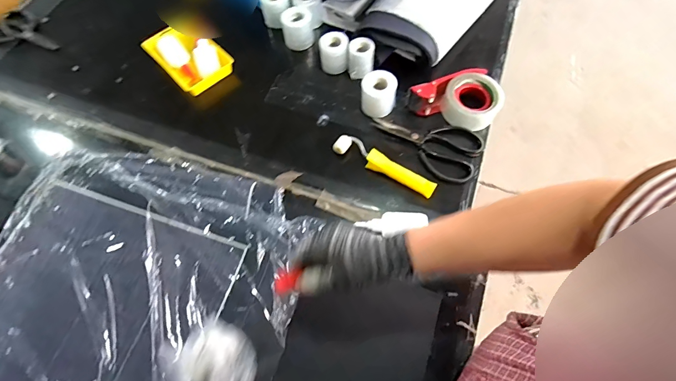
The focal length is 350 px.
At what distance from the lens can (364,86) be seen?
66.4 cm

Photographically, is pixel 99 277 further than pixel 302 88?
No

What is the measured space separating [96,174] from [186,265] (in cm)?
24.8

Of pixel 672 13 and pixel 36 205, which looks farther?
pixel 672 13

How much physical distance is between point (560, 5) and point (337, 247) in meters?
2.19

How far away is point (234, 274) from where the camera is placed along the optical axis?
1.812ft

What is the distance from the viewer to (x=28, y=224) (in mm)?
588

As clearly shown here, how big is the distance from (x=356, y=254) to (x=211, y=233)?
29.1 cm

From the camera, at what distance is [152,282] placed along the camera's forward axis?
552 mm

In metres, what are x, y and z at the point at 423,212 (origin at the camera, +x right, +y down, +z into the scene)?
(0.145, 0.037, 0.595)

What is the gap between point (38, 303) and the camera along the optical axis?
21.78 inches

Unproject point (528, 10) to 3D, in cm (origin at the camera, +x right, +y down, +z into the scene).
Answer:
(105.8, -100.2, 194.7)

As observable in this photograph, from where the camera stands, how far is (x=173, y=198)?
595mm

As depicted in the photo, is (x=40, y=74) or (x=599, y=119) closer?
(x=40, y=74)

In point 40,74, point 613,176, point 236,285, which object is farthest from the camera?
point 613,176

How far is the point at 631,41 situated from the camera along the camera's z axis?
1690 mm

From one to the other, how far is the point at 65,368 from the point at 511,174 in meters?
1.53

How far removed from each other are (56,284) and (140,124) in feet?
1.07

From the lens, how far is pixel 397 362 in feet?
1.69

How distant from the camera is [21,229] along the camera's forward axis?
1.925 ft

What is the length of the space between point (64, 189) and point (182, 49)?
0.36 meters

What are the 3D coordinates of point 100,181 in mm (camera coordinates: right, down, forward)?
(-422, -15, 621)

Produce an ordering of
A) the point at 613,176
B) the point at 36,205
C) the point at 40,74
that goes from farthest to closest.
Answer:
the point at 613,176 → the point at 40,74 → the point at 36,205
